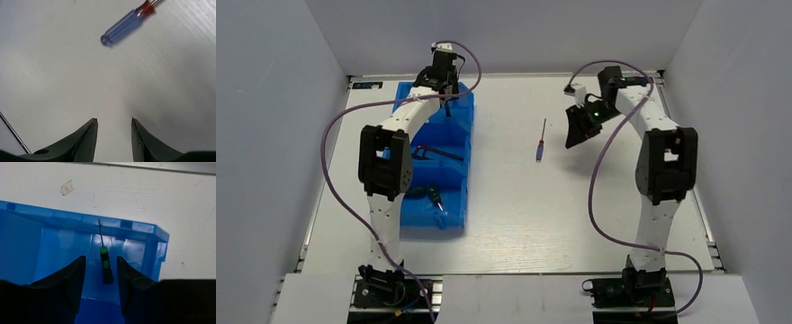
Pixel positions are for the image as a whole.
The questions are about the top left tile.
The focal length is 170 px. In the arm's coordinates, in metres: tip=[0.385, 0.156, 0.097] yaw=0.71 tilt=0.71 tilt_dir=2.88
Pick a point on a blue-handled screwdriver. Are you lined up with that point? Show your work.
Blue-handled screwdriver: at (124, 28)
Going straight down, the gripper lands at: (144, 98)
Gap right in the image ≈ -0.029 m
Gap up in the image ≈ 0.086 m
Image right, in the arm's axes = (cos(yaw), sin(yaw)) = (cos(0.71), sin(0.71)) = (0.758, 0.652)
Image up, in the arm's axes = (-sin(yaw), cos(yaw)) = (-0.652, 0.758)
Move = gap right × image right + gap up × image up = -0.029 × (0.758, 0.652) + 0.086 × (-0.652, 0.758) = (-0.078, 0.046) m
Target = tip + move = (0.385, 0.156) + (-0.078, 0.046) = (0.307, 0.202) m
Distance to move = √((-0.078)² + 0.046²) = 0.091 m
Lined up (within 0.02 m)? 0.091 ≥ 0.02, so no
